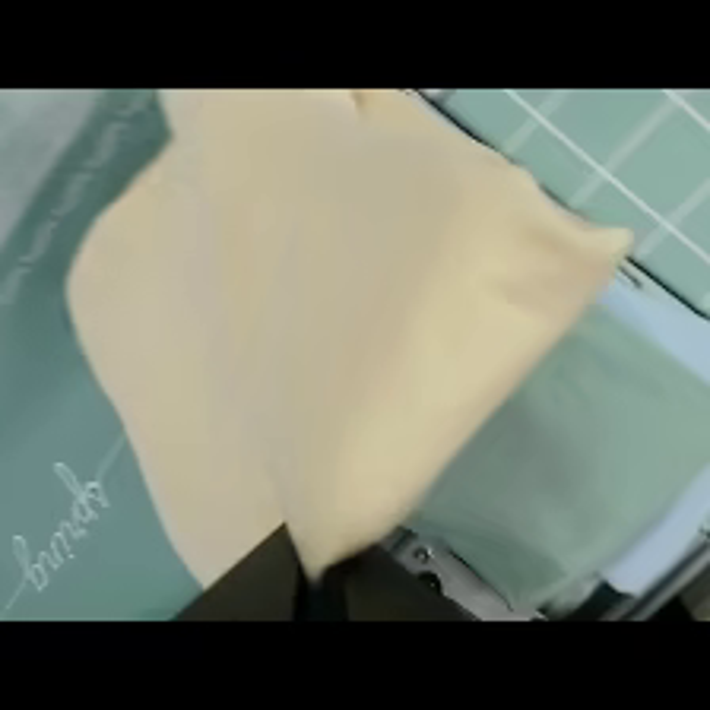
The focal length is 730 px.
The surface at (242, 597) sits 14.3 cm from the camera.
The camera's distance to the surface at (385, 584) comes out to 14.9 cm.
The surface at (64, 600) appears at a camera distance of 52.6 cm.
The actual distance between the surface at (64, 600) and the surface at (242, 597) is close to 43.1 cm.
